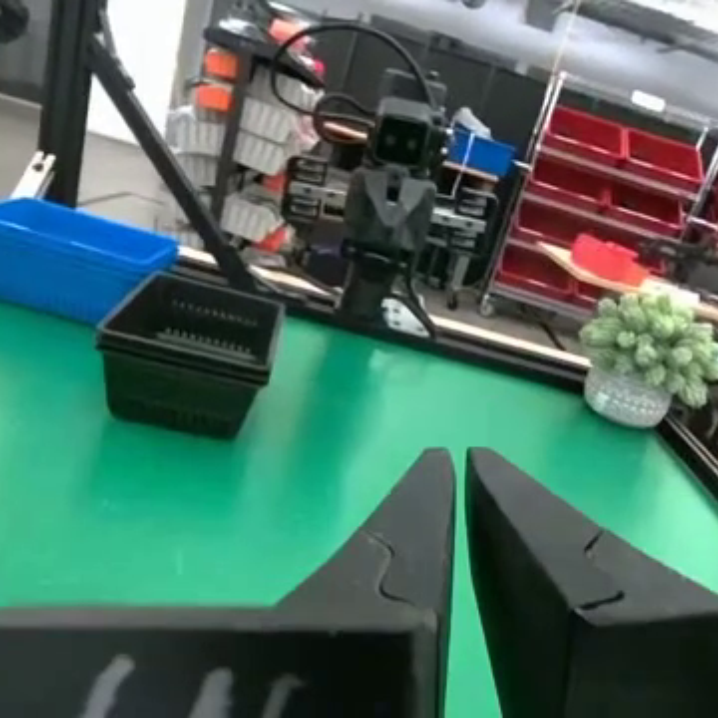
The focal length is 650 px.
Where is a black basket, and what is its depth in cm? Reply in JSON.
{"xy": [224, 330], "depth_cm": 54.8}
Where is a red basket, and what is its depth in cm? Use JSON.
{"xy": [583, 136], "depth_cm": 385.8}
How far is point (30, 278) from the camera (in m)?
0.531
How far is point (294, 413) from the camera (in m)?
0.507
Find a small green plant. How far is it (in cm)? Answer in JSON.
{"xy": [645, 338], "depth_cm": 65.0}
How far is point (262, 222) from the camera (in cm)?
285.6
